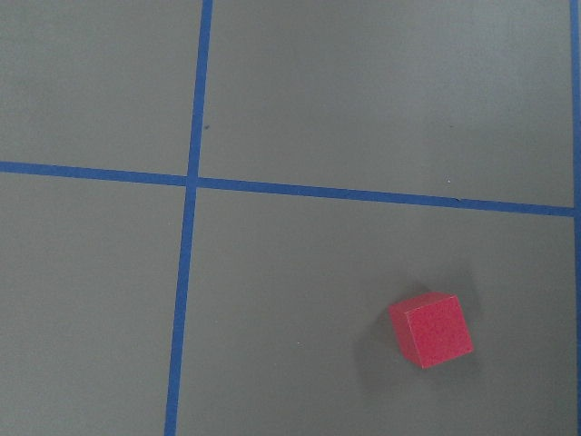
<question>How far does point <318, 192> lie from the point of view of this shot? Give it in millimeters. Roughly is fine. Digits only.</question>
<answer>412</answer>
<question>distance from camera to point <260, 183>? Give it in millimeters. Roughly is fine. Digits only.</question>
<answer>407</answer>
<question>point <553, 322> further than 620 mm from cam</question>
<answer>no</answer>
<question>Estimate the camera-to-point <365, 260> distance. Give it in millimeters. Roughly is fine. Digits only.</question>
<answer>411</answer>
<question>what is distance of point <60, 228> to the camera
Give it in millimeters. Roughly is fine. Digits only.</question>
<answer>383</answer>
